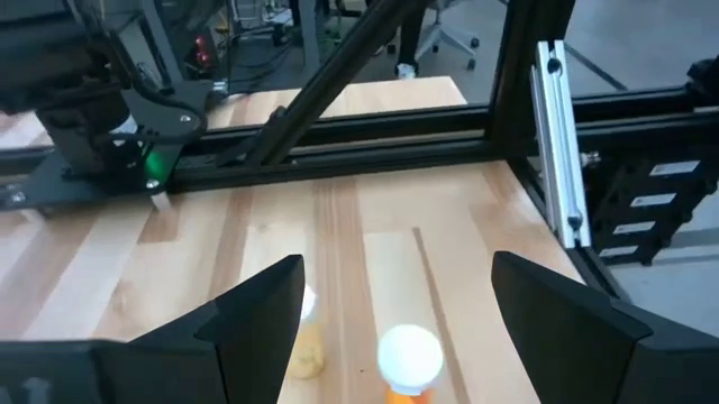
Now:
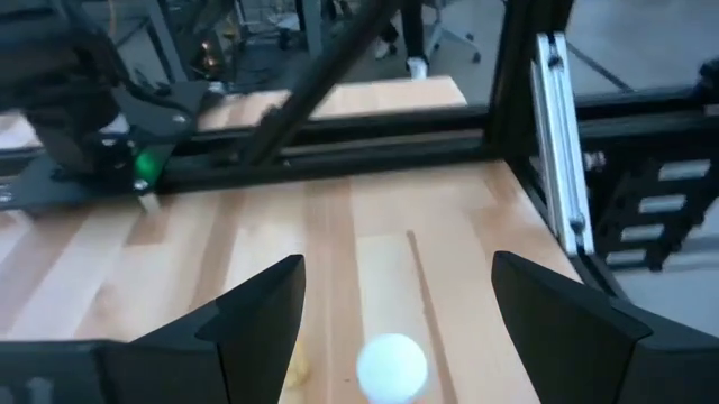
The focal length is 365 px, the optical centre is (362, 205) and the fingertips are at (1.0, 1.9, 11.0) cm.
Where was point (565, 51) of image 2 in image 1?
[564, 55]
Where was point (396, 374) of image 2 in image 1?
[415, 361]
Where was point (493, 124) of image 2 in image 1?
[494, 124]
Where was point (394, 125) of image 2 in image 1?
[399, 124]
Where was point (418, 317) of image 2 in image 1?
[427, 310]
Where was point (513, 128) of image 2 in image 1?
[513, 128]
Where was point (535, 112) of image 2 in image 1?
[535, 114]
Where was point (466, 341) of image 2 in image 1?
[473, 333]
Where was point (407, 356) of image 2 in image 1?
[425, 345]
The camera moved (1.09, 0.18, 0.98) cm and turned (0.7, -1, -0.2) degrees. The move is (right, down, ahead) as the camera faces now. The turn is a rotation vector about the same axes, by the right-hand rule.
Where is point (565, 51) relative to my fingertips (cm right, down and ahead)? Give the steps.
Match in image 1: (564, 55)
Lens distortion: small
Corrected for the turn = (564, 55) rotated by (-0.7, 1, 0.2) degrees = (572, 59)
Parallax in y = 59 - 51 = 8 px, too small to triangulate
Estimated depth ~ 26.1 cm
Right of the camera ~ 14.7 cm
Down from the camera ~ -11.2 cm
Offset = (right, down, depth) - fingertips = (14.7, -11.2, 26.1) - (1.0, 1.9, 11.0) = (13.7, -13.1, 15.1) cm
Would closing now pinch that exact spot? no
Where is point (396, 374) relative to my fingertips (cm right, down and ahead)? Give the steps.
Match in image 1: (415, 361)
Lens distortion: small
Corrected for the turn = (415, 361) rotated by (-0.7, 1, 0.2) degrees = (421, 367)
Parallax in x = 421 - 396 = 25 px
Pixels from centre = 421 - 362 = 59 px
Depth = (focal length * move right - pixels from centre * move ahead) / parallax = (365 * 1.09 - 59 * 0.98) / 25 = (397.85 - 57.82) / 25 = 340.03 / 25 = 13.6 cm
Right of the camera = (x - centre x) * depth / focal length = (396 - 362) * 13.6 / 365 = 1.3 cm
Down from the camera = (y - centre y) * depth / focal length = (374 - 205) * 13.6 / 365 = 6.3 cm
Offset = (right, down, depth) - fingertips = (1.3, 6.3, 13.6) - (1.0, 1.9, 11.0) = (0.3, 4.4, 2.6) cm
Would closing now pinch that exact spot? no
